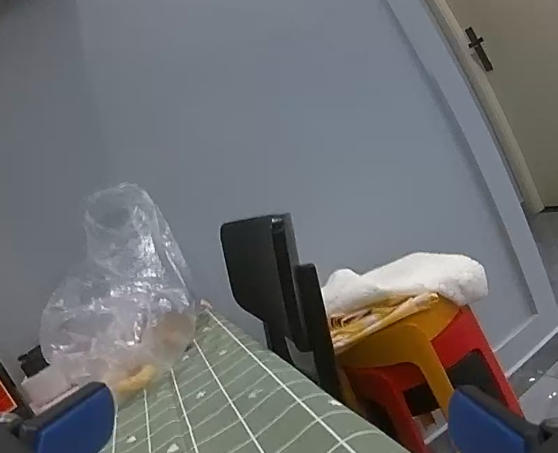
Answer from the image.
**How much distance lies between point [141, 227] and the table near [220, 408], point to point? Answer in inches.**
21.0 in

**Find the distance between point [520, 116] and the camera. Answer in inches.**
94.6 in

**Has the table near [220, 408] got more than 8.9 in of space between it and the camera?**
yes

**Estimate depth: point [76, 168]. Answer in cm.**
103.1 cm

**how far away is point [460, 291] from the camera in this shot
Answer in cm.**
90.3 cm

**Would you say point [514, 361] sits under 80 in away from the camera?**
yes

